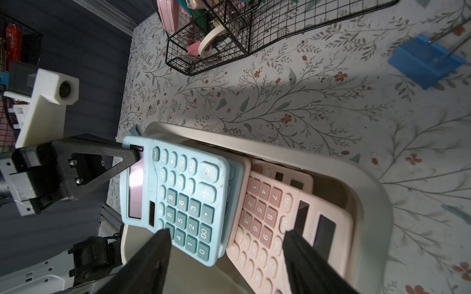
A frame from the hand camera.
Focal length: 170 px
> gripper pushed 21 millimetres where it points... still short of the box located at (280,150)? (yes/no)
Yes
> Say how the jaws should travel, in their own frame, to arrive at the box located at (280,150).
The gripper should go 4.0 centimetres to the right, 2.6 centimetres up and 5.1 centimetres forward.
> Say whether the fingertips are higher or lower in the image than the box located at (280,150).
The fingertips are lower in the image.
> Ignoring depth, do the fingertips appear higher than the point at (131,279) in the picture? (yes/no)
Yes.
